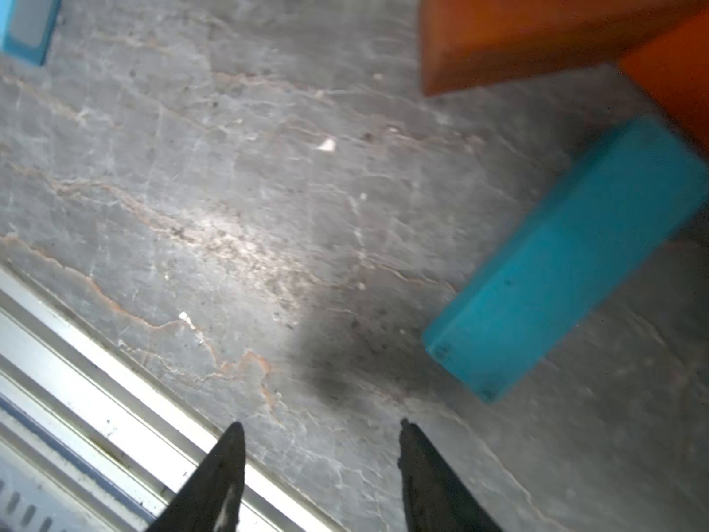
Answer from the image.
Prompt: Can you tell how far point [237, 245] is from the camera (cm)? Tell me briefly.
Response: Measured from the camera, point [237, 245] is 11.7 cm away.

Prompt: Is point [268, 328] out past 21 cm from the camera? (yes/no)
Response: no

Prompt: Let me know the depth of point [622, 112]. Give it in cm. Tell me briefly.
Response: The camera sees point [622, 112] at a depth of 10.4 cm.

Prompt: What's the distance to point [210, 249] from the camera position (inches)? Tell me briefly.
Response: The camera sees point [210, 249] at a depth of 4.6 in.

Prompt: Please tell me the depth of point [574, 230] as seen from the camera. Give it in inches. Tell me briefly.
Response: The depth of point [574, 230] is 3.8 in.

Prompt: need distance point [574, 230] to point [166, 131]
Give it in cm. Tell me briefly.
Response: The straight-line distance between point [574, 230] and point [166, 131] is 14.6 cm.

